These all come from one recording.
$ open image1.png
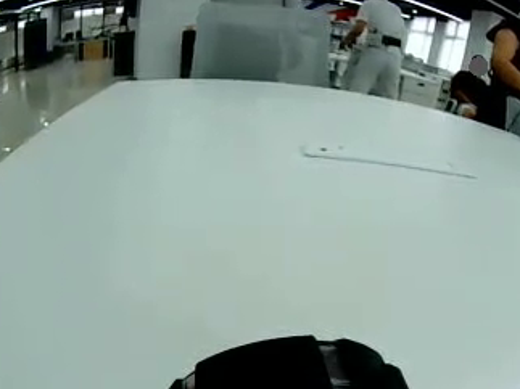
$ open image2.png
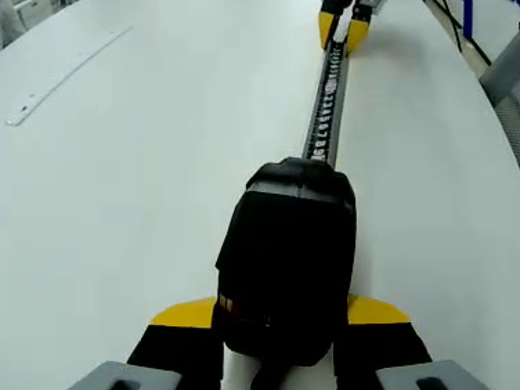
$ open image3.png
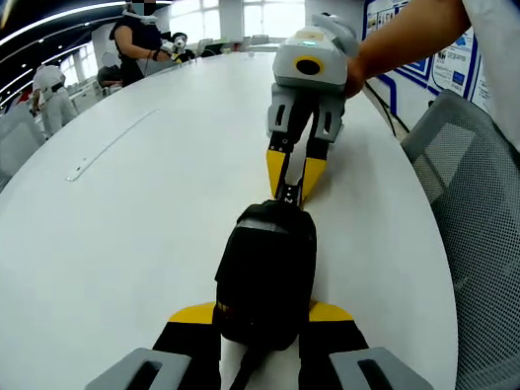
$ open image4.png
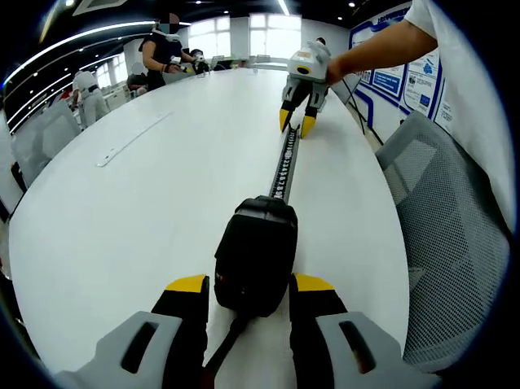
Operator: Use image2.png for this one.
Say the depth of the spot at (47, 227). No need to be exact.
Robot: 197 millimeters
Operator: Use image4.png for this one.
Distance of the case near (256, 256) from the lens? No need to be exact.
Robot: 80 millimeters
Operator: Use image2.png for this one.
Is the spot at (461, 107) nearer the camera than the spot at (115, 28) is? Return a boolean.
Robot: True
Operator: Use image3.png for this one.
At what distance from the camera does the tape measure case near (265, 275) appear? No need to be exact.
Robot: 81 millimeters
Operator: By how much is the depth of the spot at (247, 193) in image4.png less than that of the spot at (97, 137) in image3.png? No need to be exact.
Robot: 181 millimeters
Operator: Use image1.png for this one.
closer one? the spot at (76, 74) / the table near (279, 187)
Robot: The table near (279, 187)
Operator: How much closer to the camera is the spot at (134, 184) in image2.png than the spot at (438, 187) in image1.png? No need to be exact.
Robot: 216 millimeters
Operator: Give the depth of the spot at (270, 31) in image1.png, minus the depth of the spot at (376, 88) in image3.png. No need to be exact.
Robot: -1762 millimeters
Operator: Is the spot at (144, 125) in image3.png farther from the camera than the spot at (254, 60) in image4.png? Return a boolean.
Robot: False
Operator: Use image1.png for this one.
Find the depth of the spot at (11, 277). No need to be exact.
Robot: 215 millimeters
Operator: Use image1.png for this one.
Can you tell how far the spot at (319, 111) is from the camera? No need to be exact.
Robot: 737 millimeters
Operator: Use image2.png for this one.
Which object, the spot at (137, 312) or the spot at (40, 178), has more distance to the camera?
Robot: The spot at (40, 178)
